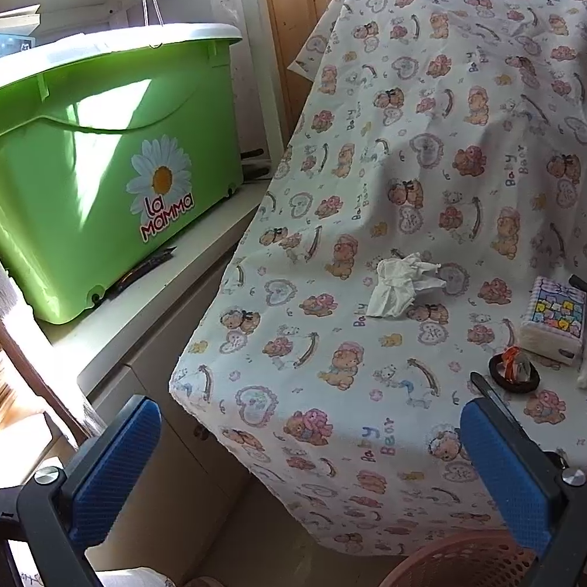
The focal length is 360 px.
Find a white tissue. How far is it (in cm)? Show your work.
Pixel: (403, 278)
Opposite edges: (373, 292), (438, 278)
Span in pixels = sqrt((438 - 373)^2 + (292 - 278)^2) = 66 px
Physical span: about 6.2 cm
Distance from the camera = focal length * physical span / span in pixels = 360 * 6.2 / 66 = 33.8 cm
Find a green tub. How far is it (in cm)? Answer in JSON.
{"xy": [87, 148], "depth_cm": 28.3}
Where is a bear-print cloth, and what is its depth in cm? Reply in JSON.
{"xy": [490, 122], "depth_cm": 28.0}
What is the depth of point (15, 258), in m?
0.26
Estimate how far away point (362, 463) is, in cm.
22.6
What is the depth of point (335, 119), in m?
0.41
